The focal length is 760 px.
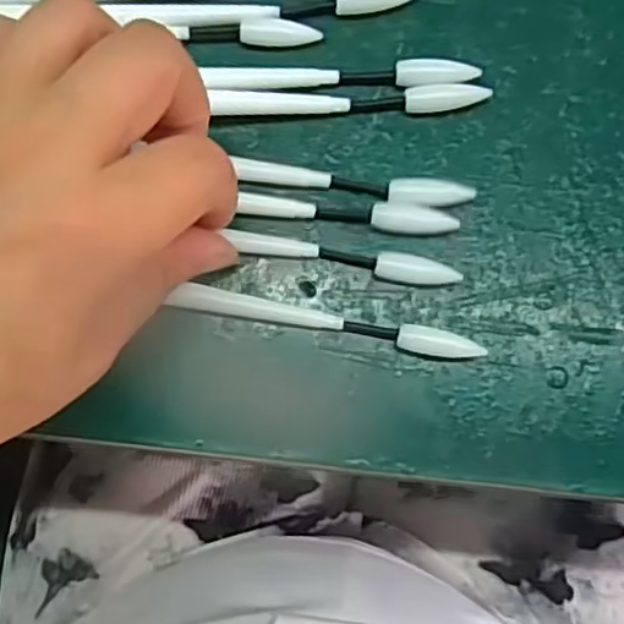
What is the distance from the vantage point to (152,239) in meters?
0.167

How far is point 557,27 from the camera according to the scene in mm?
246

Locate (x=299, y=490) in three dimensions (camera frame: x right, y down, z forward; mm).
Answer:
(-9, 105, 445)

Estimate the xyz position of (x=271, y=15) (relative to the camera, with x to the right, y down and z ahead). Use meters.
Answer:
(-0.013, -0.092, 0.238)

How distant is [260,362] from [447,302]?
2.30 inches

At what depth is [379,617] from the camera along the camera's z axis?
0.352 meters

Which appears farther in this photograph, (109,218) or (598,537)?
(598,537)

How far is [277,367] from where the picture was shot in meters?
0.226

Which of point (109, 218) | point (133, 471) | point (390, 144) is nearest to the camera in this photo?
point (109, 218)

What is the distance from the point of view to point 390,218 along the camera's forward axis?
22.7 cm

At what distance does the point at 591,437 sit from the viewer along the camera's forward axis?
0.228 m

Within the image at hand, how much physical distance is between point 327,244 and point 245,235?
0.026 meters

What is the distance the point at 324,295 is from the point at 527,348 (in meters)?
0.061

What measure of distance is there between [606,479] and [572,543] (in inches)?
8.84

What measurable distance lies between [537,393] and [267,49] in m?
0.132

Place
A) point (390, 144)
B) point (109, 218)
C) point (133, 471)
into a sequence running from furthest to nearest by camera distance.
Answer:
point (133, 471) → point (390, 144) → point (109, 218)

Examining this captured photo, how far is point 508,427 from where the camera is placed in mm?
227

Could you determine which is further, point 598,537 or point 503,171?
point 598,537

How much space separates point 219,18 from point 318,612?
255 mm

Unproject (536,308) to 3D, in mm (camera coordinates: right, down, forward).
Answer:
(65, -1, 233)

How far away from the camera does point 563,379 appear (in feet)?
0.754

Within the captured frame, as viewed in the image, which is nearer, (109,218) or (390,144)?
(109,218)

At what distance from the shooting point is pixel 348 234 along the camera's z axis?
0.766 ft
